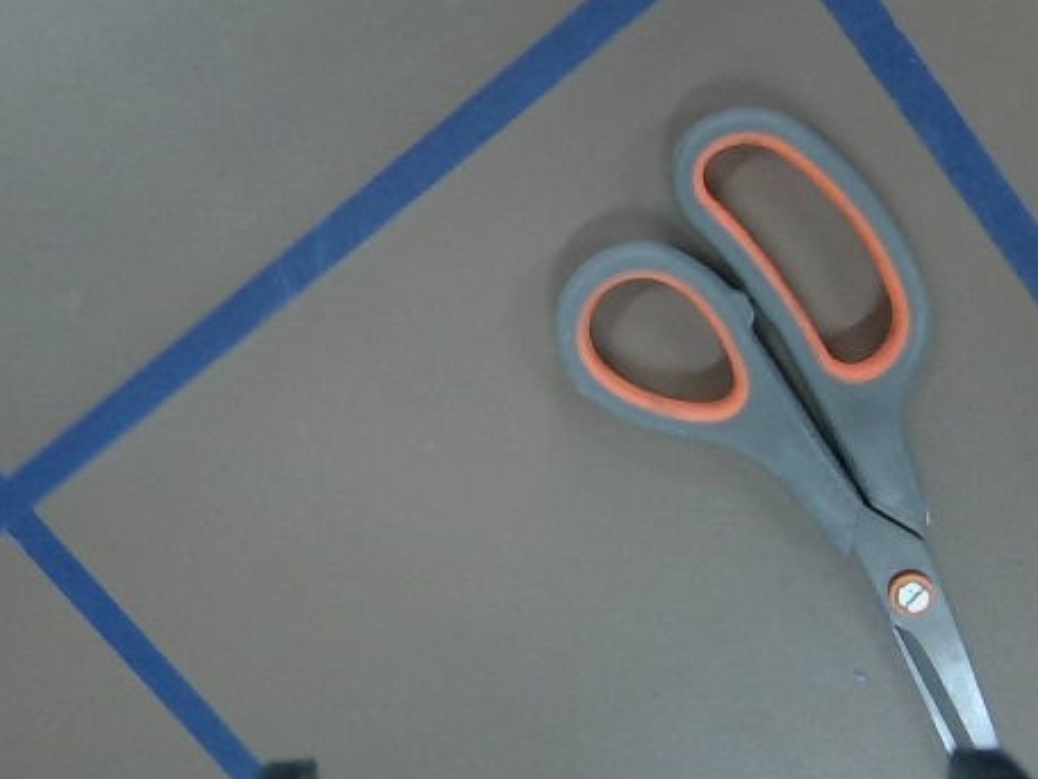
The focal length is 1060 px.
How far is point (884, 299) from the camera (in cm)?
24.3
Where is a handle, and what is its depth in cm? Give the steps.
Location: (859, 397)
Opposite edges: (785, 341), (912, 260)
Apparent size = √((912 - 785)² + (341 - 260)²) = 151 px
Actual size ≈ 3.4 cm
Distance = focal length × actual size / apparent size = 1060 × 3.4 / 151 = 23.9 cm
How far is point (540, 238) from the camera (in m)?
0.246
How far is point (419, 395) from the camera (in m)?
0.258
